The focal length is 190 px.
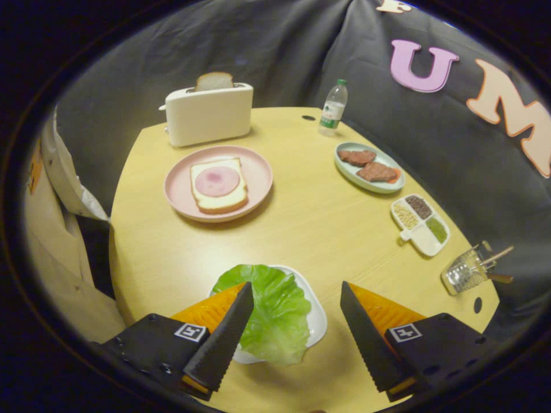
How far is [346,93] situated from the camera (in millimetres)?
426

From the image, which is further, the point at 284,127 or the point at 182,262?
the point at 284,127

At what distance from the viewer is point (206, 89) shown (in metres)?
0.34

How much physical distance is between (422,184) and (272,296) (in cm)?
60.7

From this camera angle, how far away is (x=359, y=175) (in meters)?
0.40

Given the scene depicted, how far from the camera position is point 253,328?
172 millimetres

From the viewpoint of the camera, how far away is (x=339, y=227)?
0.32 meters

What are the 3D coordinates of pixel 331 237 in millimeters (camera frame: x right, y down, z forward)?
(95, 60, 308)

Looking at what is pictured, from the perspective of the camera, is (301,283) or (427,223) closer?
(301,283)

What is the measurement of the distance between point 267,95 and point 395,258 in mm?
969

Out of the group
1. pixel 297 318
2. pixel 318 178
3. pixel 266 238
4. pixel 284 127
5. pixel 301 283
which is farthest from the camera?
pixel 284 127

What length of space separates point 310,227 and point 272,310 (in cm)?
17.3

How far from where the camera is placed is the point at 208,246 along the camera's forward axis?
0.886 ft

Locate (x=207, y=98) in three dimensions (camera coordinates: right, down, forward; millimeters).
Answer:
(-166, -278, 338)

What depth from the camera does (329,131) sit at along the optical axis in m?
0.54

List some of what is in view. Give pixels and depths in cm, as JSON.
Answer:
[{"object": "pink plate", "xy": [257, 184], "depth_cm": 35.3}, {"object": "lettuce leaf", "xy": [276, 312], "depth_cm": 19.3}]

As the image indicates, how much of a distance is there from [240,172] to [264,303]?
262 mm

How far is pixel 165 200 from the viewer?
0.32m
